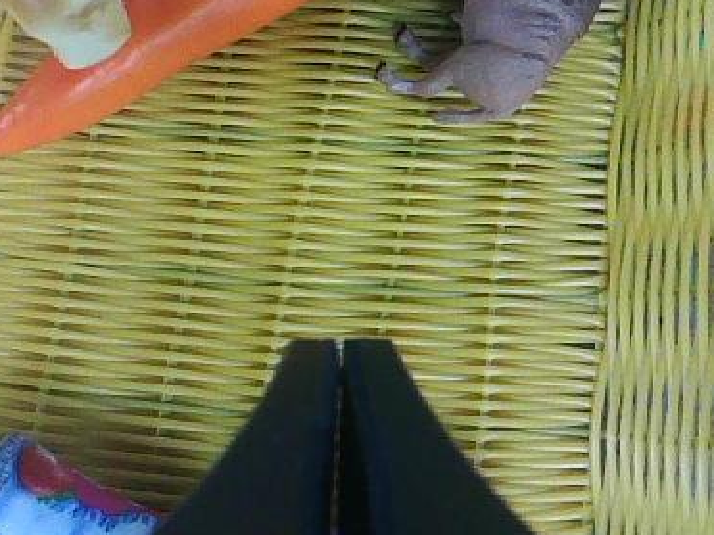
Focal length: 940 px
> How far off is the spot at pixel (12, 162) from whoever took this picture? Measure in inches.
12.5 in
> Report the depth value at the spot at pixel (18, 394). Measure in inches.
12.3 in
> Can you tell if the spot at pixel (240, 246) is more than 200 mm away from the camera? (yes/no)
yes
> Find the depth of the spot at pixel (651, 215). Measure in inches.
12.1 in
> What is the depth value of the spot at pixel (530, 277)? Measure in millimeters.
319 mm
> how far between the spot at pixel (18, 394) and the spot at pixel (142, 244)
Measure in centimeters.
6.2 cm
